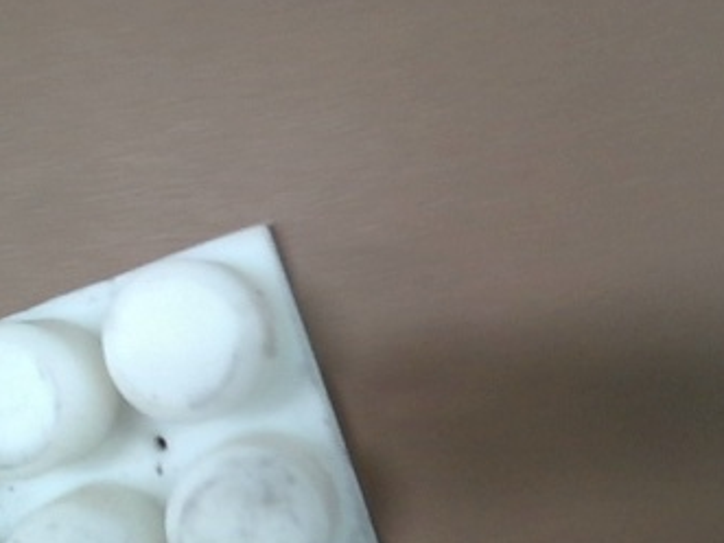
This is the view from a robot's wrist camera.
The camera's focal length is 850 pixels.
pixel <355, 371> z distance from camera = 6 in
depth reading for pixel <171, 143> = 6 in
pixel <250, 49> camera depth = 6 in
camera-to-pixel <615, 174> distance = 6 in
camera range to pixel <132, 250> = 6 in
